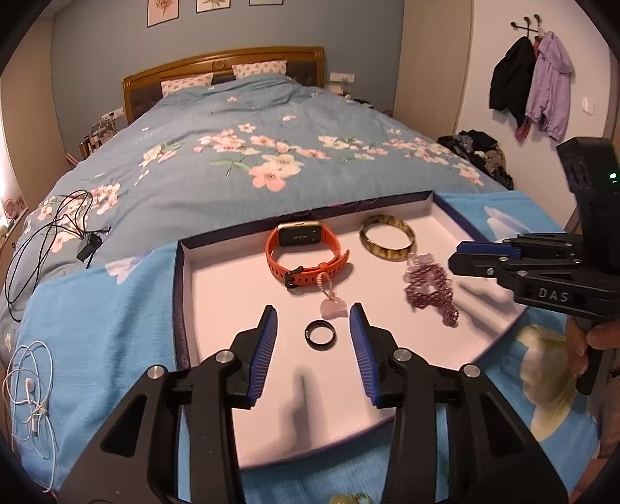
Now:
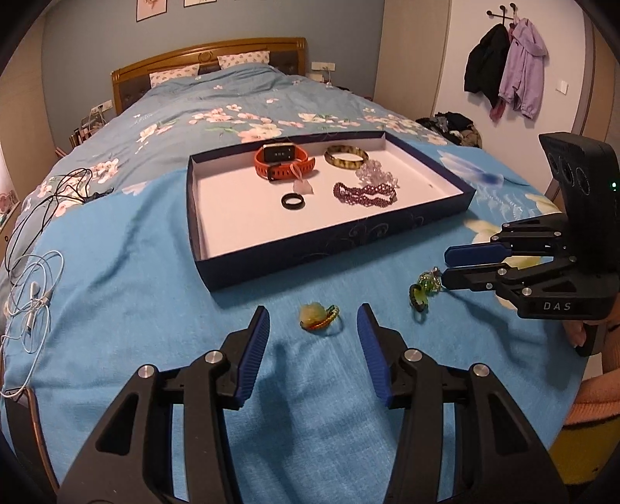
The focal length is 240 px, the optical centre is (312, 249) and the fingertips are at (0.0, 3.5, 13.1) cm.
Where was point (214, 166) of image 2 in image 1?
[212, 252]
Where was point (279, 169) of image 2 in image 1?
[301, 276]
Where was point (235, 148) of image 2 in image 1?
[240, 227]
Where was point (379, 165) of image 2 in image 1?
[431, 260]
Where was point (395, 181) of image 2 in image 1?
[449, 284]
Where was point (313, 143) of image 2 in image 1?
[344, 215]
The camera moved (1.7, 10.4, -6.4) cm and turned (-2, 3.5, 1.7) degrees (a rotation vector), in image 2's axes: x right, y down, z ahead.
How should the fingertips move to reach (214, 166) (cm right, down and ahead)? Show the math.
Match in image 1: (212, 252)
Lens distortion: too large to triangulate
Depth ≈ 26.7 cm
Right of the camera ≈ -12.3 cm
Down from the camera ≈ -10.3 cm
Offset = (right, down, depth) - fingertips = (-12.3, -10.3, 26.7) - (0.0, 3.5, 13.1) = (-12.3, -13.8, 13.6) cm
Is that point where the fingertips would close? no
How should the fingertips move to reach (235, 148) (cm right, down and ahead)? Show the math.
Match in image 1: (240, 227)
Lens distortion: too large to triangulate
Depth ≈ 27.1 cm
Right of the camera ≈ -9.7 cm
Down from the camera ≈ -12.8 cm
Offset = (right, down, depth) - fingertips = (-9.7, -12.8, 27.1) - (0.0, 3.5, 13.1) = (-9.7, -16.3, 14.0) cm
Is that point where the fingertips would close? no
